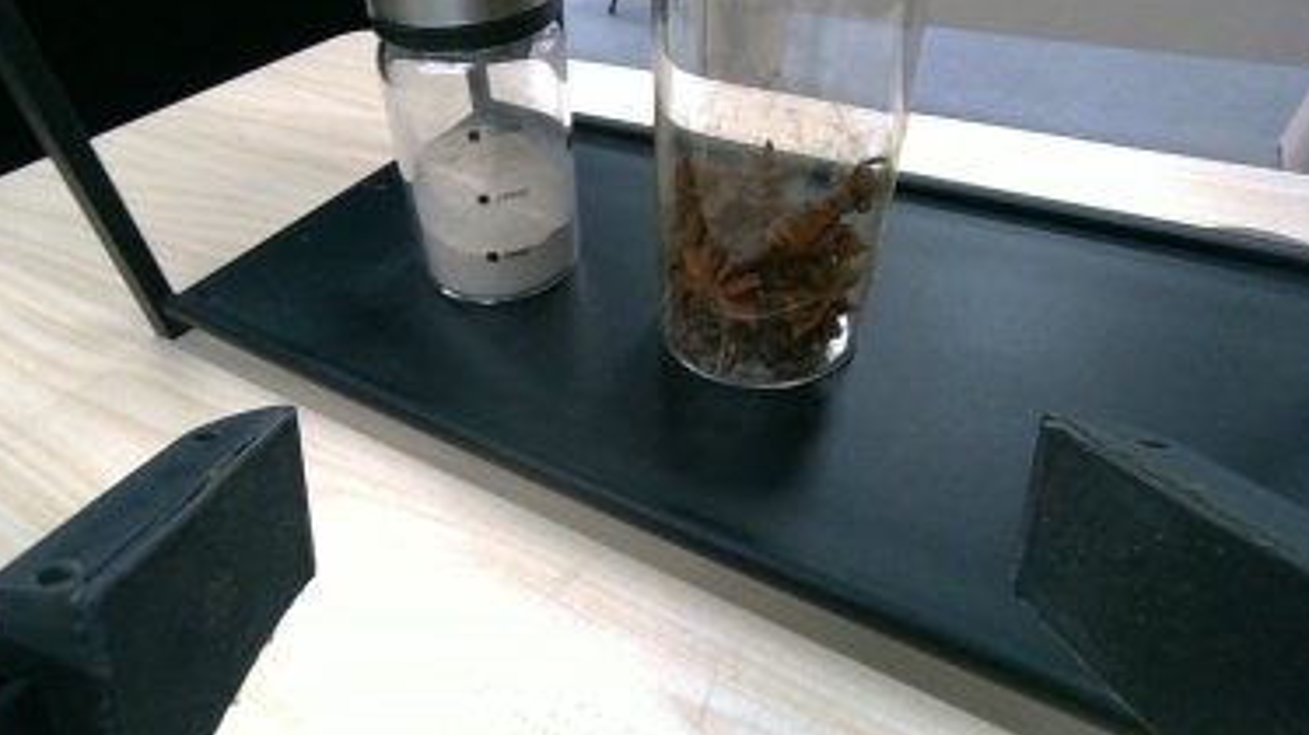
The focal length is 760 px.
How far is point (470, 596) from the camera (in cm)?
19.2
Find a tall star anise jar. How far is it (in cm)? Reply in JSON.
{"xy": [785, 36], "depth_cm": 16.4}
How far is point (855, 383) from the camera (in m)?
0.229
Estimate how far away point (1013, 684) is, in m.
0.158
